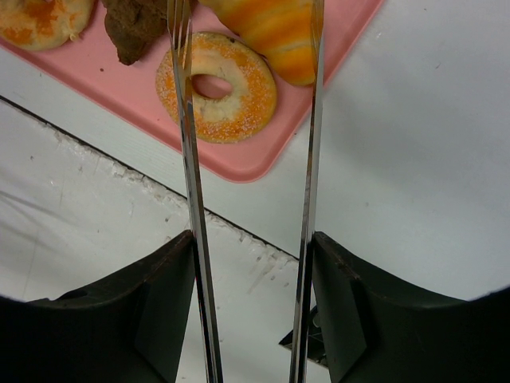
range to the pink tray at 85,64 from gripper tips = 24 cm.
